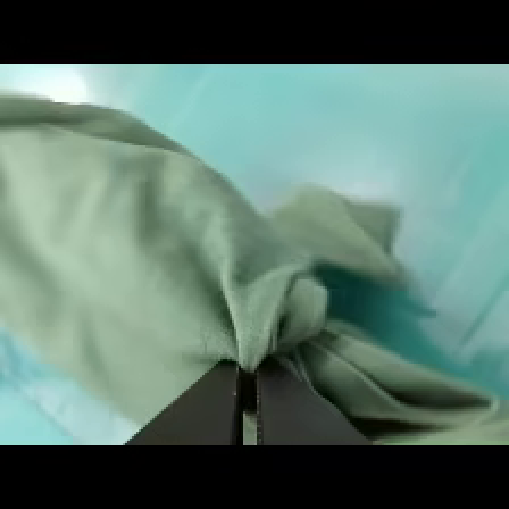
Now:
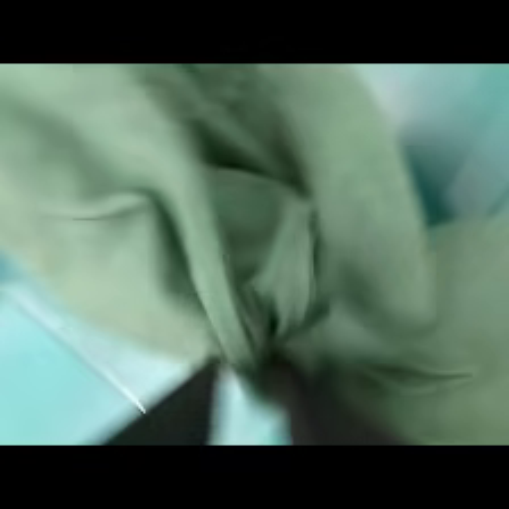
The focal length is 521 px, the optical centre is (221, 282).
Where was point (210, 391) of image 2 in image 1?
on the gripper
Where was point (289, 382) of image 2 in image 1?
on the gripper
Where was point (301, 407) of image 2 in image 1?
on the gripper
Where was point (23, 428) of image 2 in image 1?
out of view
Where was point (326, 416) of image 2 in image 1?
on the gripper
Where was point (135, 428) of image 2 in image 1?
on the gripper
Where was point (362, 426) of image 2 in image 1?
on the gripper
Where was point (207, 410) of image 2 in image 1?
on the gripper
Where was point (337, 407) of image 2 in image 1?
on the gripper
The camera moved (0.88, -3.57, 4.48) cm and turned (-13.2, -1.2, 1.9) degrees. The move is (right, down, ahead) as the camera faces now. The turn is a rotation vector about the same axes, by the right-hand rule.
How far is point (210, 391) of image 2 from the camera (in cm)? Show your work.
Same point in image 1: it moves with the camera, so can't triangulate
Depth by eye: about 13.2 cm
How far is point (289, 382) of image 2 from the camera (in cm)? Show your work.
Same point in image 1: it moves with the camera, so can't triangulate
Depth by eye: about 13.5 cm
